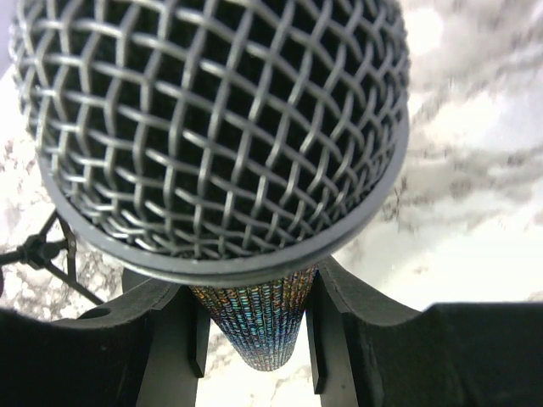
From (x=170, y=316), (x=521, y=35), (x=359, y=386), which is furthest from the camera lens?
(x=521, y=35)

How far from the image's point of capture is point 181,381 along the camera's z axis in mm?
95

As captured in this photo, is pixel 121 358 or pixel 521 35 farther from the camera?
pixel 521 35

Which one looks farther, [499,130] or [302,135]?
[499,130]

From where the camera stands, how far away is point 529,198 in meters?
0.23

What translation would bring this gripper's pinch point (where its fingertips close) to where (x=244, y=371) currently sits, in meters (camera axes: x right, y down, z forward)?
(-0.025, 0.158, 0.205)

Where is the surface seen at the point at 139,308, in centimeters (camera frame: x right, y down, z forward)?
(-3.1, 2.4, 7.7)

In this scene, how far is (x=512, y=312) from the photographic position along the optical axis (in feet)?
0.11

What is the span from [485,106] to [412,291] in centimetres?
14.9

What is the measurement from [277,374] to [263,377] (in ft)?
0.06

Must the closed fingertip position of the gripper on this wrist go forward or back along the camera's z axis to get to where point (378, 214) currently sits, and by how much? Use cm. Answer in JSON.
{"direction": "forward", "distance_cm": 12.4}

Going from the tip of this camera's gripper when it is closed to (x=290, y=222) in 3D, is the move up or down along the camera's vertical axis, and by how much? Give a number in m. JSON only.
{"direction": "up", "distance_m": 0.017}

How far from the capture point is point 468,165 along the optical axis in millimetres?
240

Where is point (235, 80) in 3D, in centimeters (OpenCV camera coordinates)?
(-0.5, -1.8, 4.7)

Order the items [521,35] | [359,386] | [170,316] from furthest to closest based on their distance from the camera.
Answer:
[521,35]
[170,316]
[359,386]

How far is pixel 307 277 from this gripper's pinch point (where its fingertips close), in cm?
5.1

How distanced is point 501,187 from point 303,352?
0.22 metres

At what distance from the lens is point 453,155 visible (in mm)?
243

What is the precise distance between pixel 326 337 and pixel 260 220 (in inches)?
2.15

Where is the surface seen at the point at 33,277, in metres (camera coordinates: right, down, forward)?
(-0.373, 0.112, 0.511)

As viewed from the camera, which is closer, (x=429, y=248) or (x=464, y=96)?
(x=464, y=96)

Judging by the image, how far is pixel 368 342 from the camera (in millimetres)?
52

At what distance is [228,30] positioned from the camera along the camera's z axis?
0.04 metres

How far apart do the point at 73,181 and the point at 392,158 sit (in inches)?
2.26

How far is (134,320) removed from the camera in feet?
0.22

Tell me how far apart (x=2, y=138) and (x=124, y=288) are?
1.036 feet

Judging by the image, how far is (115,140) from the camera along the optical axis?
4.9 centimetres
